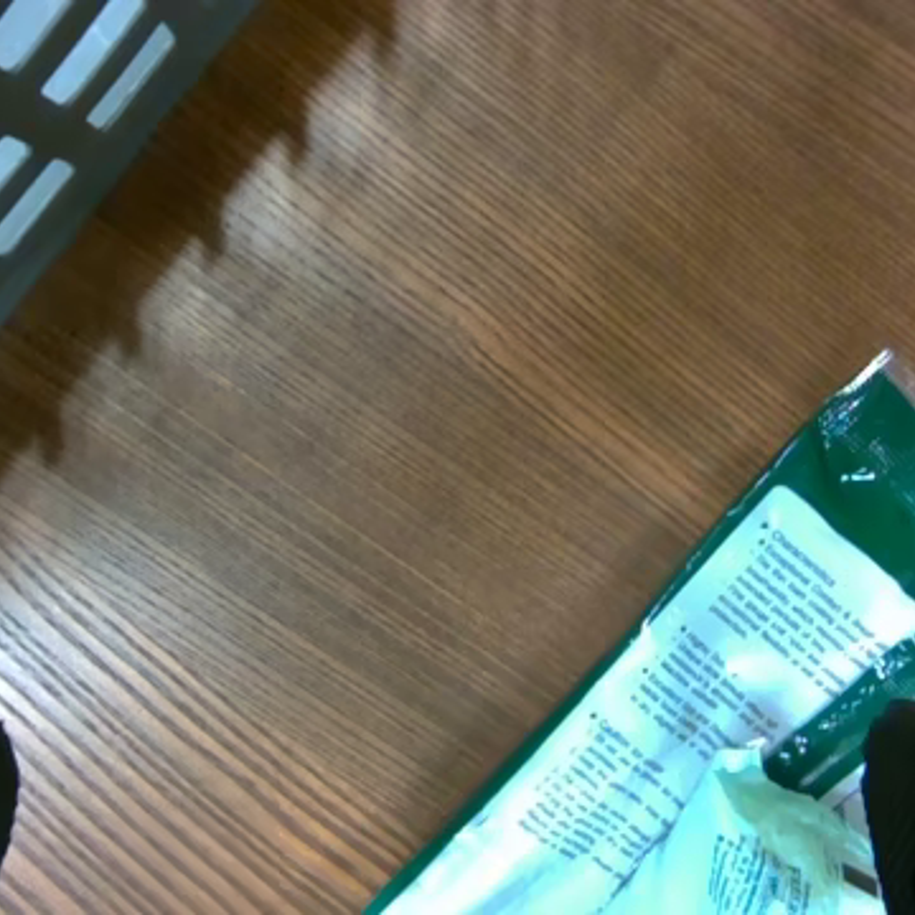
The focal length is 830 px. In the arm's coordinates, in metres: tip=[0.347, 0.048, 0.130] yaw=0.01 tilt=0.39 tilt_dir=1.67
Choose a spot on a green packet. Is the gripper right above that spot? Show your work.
Green packet: pixel (880, 585)
Spot straight below the gripper: (462, 545)
Gap right in the picture ≈ 0.113 m
Gap up in the picture ≈ -0.007 m
Picture right, in the arm's axes = (cos(yaw), sin(yaw)) = (cos(0.01), sin(0.01)) = (1.000, 0.010)
Picture up, in the arm's axes = (-sin(yaw), cos(yaw)) = (-0.010, 1.000)
Move = gap right * picture right + gap up * picture up = 0.113 * (1.000, 0.010) + (-0.007) * (-0.010, 1.000) = (0.113, -0.006) m
Goal = tip + move = (0.347, 0.048) + (0.113, -0.006) = (0.460, 0.042) m
Length of the move = sqrt(0.113^2 + (-0.006)^2) = 0.113 m
Lined up (within 0.02 m)? 0.113 >= 0.02, so no
